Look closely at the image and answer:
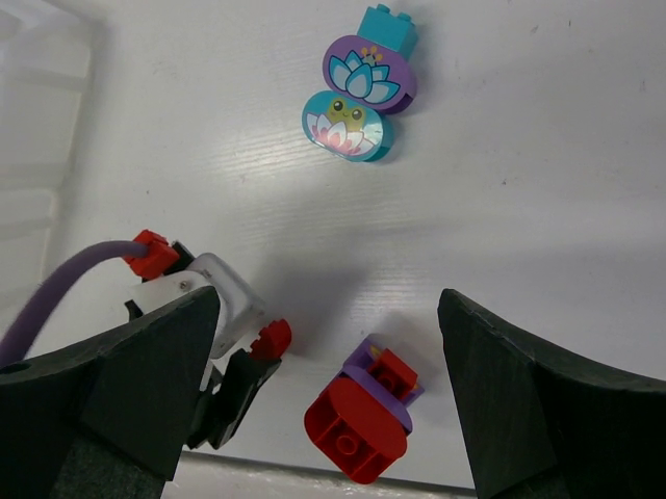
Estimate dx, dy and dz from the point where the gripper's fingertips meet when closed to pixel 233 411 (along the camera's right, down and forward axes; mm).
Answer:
(-63, 86, 111)

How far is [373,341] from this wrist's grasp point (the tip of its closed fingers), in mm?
201

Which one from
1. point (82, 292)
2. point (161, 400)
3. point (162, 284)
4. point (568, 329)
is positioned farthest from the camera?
point (82, 292)

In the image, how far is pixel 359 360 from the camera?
1.069 ft

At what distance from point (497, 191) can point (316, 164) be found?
13.9 cm

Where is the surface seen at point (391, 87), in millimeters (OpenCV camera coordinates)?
(33, -105, 268)

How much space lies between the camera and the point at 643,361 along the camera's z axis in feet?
0.895

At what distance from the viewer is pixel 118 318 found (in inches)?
17.23

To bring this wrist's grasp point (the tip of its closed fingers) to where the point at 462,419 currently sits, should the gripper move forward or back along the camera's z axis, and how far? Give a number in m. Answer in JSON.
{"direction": "back", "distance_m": 0.028}

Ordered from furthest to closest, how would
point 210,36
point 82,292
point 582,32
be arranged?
point 82,292 > point 210,36 > point 582,32

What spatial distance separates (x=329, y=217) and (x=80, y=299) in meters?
0.318

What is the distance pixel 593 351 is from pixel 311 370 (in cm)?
22.2

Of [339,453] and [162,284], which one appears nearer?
[162,284]

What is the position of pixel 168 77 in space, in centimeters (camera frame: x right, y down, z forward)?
(-15.4, -15.2, 36.1)

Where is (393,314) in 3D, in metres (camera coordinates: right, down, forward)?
(0.043, 0.054, 0.329)

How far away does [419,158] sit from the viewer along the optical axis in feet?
0.983

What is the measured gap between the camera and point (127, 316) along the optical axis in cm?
43.2

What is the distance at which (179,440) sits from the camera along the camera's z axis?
4.63 inches

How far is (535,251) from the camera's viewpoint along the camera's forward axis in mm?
284

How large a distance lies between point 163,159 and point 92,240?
0.135 metres

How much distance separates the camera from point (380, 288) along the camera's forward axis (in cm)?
32.9

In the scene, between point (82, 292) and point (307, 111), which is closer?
point (307, 111)

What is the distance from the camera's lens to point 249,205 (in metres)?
0.356

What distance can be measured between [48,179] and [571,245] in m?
0.476

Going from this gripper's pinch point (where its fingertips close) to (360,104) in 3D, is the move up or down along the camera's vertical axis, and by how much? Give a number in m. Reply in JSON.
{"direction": "up", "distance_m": 0.116}

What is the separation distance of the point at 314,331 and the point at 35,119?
0.317m

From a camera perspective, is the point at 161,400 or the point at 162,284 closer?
the point at 161,400
